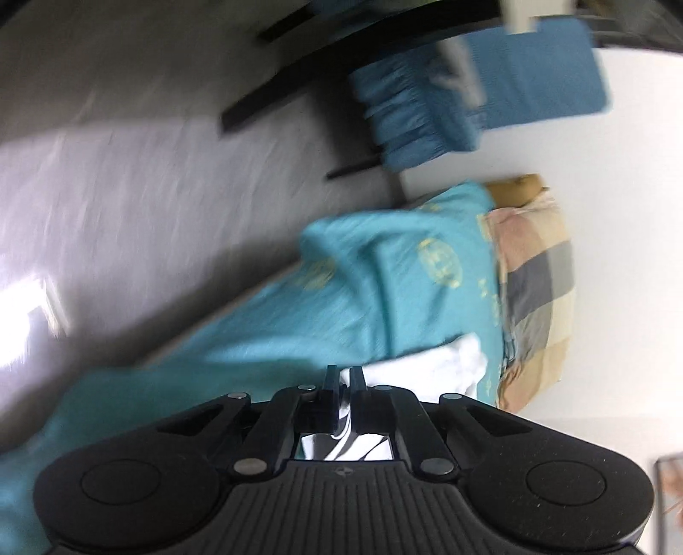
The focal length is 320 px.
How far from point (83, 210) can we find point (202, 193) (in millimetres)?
241

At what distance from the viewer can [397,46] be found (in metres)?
0.377

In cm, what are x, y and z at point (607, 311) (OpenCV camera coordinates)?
(95.4, 5.3, 87.9)

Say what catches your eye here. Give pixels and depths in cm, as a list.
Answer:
- blue chair (469,94): 58.5 cm
- white polo shirt (431,363): 26.5 cm
- teal bedsheet (371,290): 26.7 cm
- checked pillow (538,282): 77.2 cm

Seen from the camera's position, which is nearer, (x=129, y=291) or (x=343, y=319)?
(x=343, y=319)

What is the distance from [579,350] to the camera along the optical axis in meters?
0.976

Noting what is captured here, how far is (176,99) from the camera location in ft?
1.547

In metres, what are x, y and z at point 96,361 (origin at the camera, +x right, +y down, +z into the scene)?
(-0.381, 0.097, 0.368)

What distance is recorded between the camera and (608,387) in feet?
3.099

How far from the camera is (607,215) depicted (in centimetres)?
78.8

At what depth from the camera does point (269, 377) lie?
0.178 m

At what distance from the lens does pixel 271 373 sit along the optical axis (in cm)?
18.0

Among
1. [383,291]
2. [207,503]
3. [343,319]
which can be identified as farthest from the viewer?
[383,291]

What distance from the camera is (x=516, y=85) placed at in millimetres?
754

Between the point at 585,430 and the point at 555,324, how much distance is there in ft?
2.334

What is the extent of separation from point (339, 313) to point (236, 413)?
6.27 inches

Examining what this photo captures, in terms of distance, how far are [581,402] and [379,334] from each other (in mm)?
1314

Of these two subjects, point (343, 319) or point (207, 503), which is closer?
point (207, 503)
